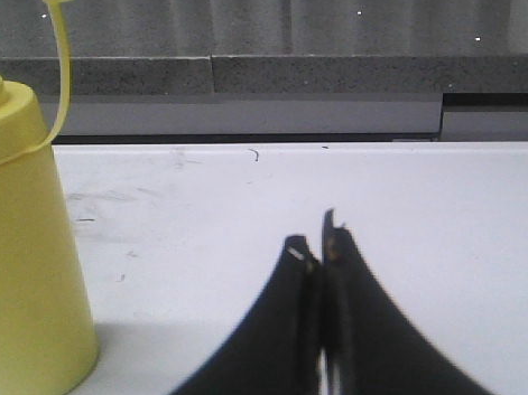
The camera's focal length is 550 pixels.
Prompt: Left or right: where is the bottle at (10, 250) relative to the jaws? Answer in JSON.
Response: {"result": "left"}

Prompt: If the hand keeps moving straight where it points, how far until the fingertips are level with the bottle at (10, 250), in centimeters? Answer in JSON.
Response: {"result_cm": 11.9}

